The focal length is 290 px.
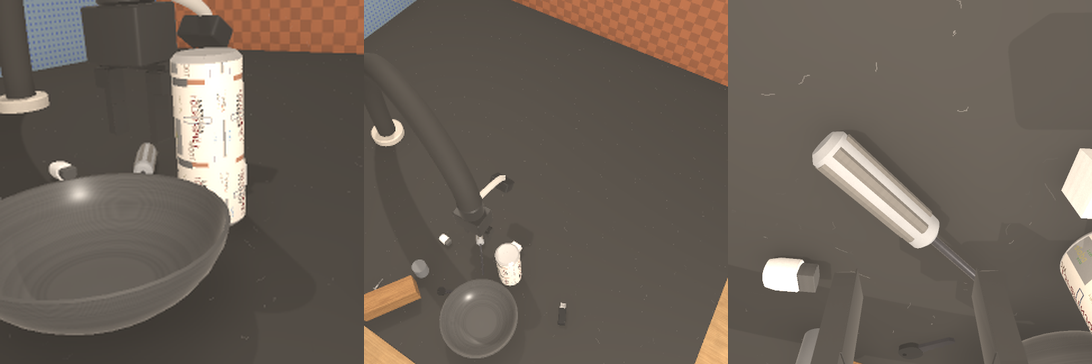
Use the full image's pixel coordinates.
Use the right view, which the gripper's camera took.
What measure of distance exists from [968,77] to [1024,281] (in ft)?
0.461

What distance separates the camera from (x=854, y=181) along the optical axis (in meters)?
0.122

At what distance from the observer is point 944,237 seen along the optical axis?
6.61 inches

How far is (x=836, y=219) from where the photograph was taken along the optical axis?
0.529ft

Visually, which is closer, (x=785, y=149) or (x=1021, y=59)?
(x=1021, y=59)

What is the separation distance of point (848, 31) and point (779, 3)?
25mm

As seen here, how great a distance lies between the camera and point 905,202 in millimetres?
134

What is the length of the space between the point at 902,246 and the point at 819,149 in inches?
3.25

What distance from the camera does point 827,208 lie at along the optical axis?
15.7 centimetres

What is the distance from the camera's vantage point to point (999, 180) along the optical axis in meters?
0.145

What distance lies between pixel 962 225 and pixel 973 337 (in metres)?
0.122

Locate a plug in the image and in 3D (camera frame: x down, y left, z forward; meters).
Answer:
(791,275), at (0.054, 0.069, 0.167)

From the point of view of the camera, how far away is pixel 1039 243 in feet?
0.556

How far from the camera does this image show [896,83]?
0.388ft

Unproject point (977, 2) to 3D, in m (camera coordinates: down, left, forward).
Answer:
(-0.063, -0.024, 0.102)

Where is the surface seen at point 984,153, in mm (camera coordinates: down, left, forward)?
(-13, -35, 136)

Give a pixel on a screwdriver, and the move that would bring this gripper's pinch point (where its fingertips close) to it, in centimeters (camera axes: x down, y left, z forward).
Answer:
(881, 193), offset (-3.7, 1.5, 0.5)
